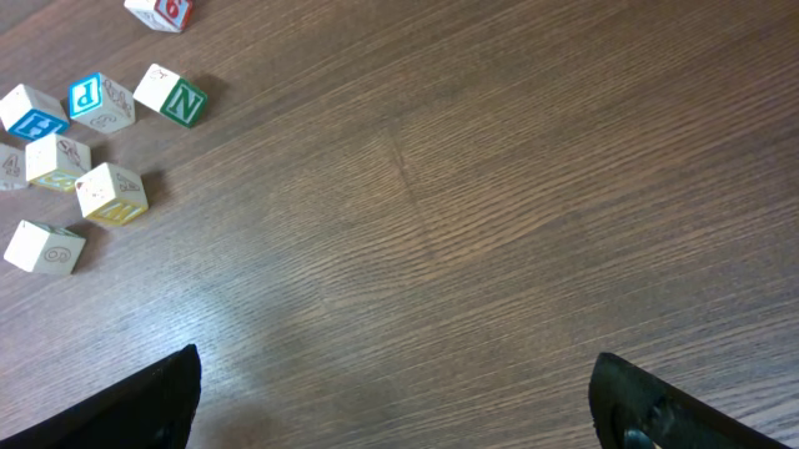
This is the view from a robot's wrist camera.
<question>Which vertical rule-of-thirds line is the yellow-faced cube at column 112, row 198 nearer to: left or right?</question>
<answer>left</answer>
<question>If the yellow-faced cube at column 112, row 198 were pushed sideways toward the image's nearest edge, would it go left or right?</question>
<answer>left</answer>
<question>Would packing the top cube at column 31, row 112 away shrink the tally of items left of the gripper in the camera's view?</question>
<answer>yes</answer>
